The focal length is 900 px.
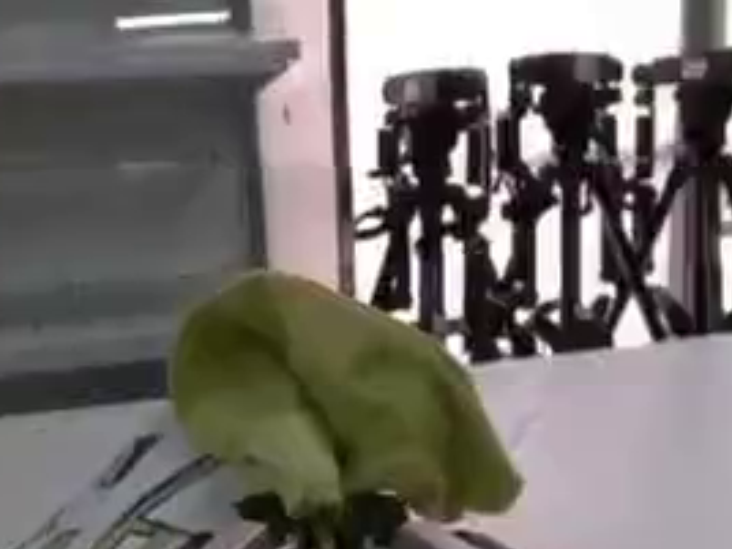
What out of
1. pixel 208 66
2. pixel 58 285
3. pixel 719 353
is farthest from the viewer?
pixel 58 285

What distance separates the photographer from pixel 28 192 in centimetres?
138.9

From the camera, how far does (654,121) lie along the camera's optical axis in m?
1.747

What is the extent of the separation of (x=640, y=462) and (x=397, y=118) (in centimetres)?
98.3

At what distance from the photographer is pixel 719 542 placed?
405mm

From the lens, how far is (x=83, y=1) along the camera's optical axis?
4.636ft

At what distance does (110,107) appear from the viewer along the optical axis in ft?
4.660

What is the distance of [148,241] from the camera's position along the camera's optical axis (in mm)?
1467

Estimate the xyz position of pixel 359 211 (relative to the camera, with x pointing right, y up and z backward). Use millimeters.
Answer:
(-16, 109, -1577)

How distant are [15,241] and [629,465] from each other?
3.759ft

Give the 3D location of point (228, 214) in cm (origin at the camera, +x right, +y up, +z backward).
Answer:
(-23.6, 10.1, -150.9)

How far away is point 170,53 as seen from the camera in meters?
1.104

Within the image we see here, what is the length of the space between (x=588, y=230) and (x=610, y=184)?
4.74 inches

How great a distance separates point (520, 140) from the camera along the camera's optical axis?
142.6 cm

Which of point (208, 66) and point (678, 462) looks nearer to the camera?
point (678, 462)

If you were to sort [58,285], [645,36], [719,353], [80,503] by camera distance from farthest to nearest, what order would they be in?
[645,36]
[58,285]
[719,353]
[80,503]

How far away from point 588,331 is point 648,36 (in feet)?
2.757

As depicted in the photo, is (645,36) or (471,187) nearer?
(471,187)

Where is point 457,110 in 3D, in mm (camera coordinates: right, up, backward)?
(127, 235, -1323)

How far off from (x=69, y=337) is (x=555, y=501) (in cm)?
83.7

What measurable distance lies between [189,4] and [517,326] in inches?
29.46

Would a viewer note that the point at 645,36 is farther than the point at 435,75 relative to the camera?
Yes

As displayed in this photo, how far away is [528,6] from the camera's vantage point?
1.912m
